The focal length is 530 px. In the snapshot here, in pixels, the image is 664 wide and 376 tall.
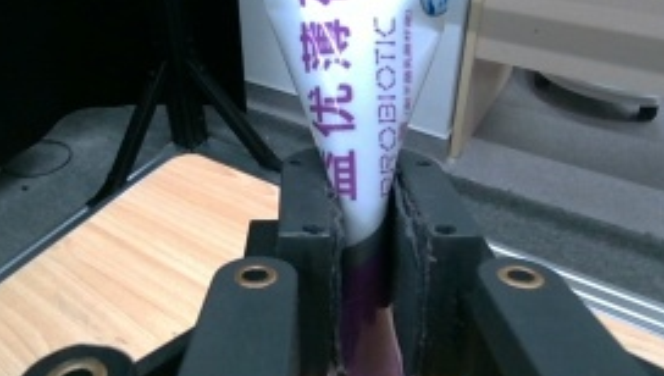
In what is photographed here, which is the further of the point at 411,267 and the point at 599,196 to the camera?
the point at 599,196

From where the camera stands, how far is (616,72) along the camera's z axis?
1189mm

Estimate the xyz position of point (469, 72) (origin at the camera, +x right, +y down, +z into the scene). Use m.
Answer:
(0.352, -0.298, 1.360)

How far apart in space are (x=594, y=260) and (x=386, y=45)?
1318 mm

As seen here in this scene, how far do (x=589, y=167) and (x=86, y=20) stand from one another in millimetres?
1462

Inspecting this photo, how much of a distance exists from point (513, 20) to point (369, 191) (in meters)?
1.29

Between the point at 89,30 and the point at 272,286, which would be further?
the point at 89,30

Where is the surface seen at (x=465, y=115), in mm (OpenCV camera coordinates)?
(359, -197, 1448)

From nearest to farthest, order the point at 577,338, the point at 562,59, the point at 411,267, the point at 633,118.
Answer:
the point at 577,338 < the point at 411,267 < the point at 562,59 < the point at 633,118

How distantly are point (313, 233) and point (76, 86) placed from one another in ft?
5.41

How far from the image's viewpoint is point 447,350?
8.0 cm

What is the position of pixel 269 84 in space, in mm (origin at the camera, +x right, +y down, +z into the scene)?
(-207, -344, 1732)

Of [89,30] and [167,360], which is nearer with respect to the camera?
[167,360]

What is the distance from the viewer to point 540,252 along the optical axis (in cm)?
125.9

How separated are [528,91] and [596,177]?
18.08 inches

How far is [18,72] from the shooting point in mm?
1338

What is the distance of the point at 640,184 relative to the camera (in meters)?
1.42

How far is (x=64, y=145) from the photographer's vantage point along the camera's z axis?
164.0cm

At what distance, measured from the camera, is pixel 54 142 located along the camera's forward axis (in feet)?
5.43

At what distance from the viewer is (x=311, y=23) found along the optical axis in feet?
0.23

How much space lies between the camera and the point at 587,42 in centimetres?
118.6

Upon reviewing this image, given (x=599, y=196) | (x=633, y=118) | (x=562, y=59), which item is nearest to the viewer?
(x=562, y=59)

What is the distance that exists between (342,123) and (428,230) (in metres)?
0.02
